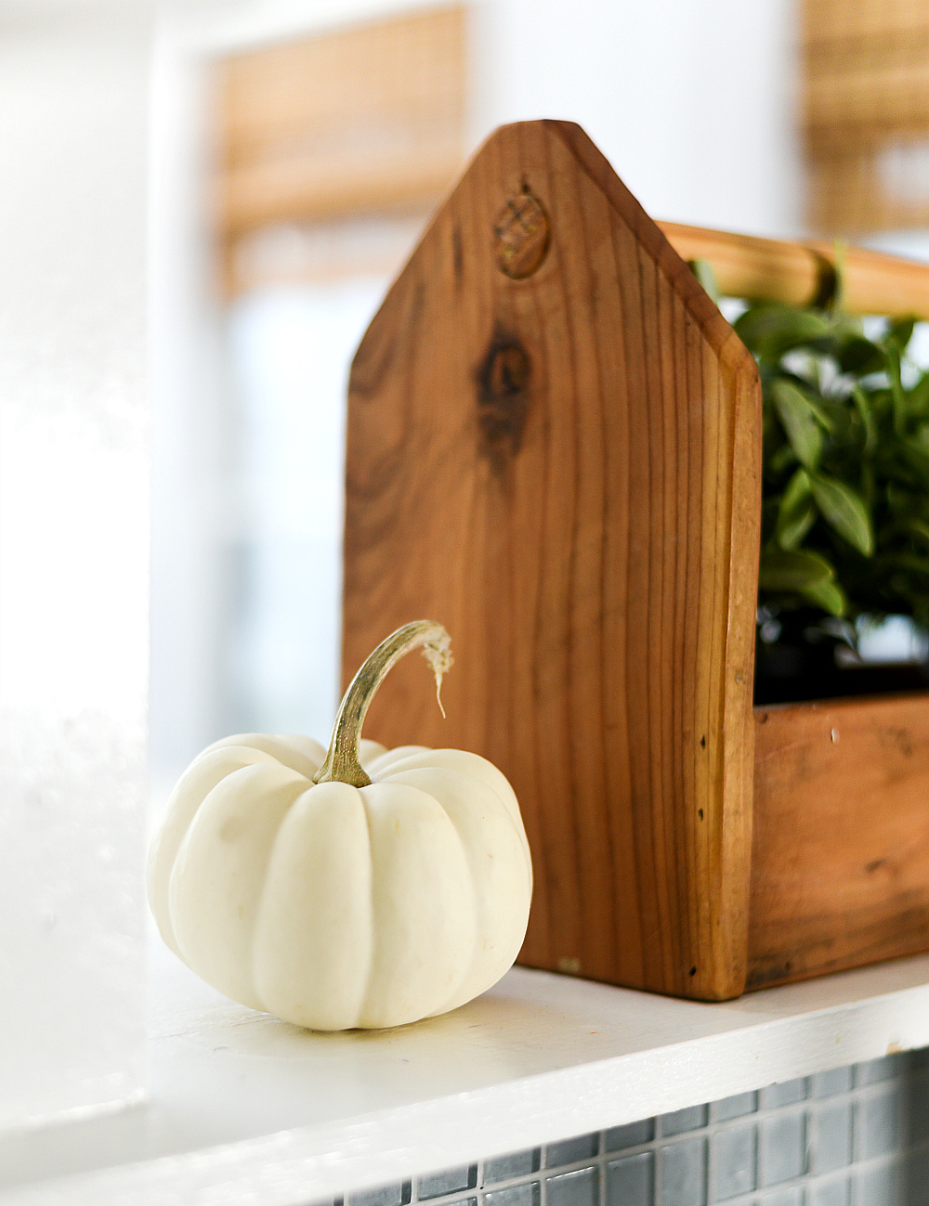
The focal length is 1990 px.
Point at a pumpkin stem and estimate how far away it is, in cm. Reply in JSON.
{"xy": [367, 689], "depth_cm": 48.1}
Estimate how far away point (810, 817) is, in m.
0.531
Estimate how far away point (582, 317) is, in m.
0.529
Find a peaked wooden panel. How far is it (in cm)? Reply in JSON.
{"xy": [572, 550], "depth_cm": 53.2}
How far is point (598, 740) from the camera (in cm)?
52.4
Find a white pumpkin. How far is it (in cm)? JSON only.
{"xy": [344, 867], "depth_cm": 45.2}
